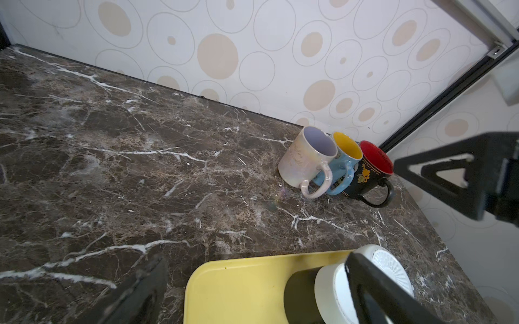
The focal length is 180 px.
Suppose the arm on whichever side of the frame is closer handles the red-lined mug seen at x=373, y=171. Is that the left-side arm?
No.

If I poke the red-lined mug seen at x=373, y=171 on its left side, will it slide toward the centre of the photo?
No.

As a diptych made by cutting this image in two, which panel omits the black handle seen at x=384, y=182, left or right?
Left.

